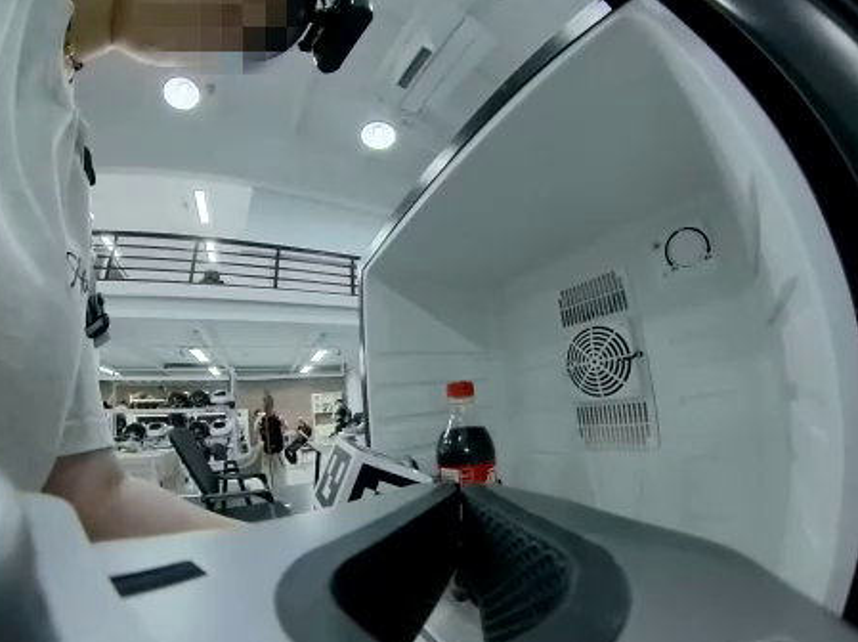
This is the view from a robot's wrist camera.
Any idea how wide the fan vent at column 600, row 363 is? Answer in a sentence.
The physical width of the fan vent at column 600, row 363 comes out to 8.2 centimetres.
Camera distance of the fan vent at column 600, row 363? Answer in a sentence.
Along the camera's viewing axis, the fan vent at column 600, row 363 is 31.9 centimetres out.
